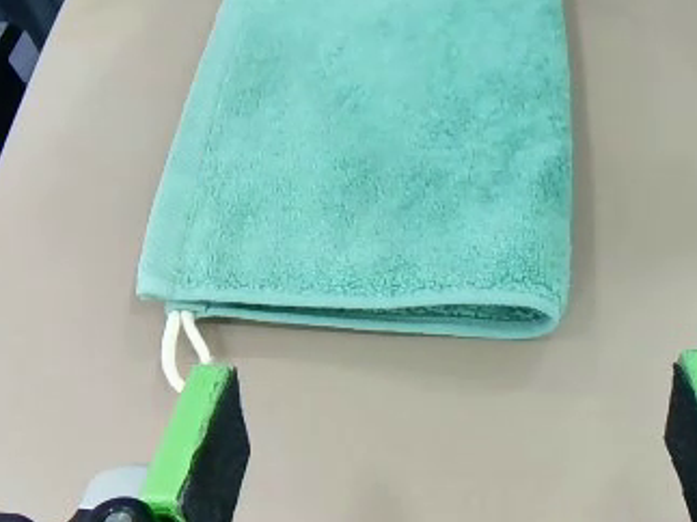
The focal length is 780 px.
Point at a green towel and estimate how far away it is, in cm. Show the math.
Position in the image: (380, 87)
Opposite edges: (195, 77), (570, 77)
Span in the image = 570 - 195 = 375 px
Actual span ~ 18.2 cm
Distance = focal length * actual span / span in the image = 780 * 18.2 / 375 = 37.9 cm
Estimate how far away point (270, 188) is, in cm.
33.4
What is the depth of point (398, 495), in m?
0.26
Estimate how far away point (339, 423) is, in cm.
27.8
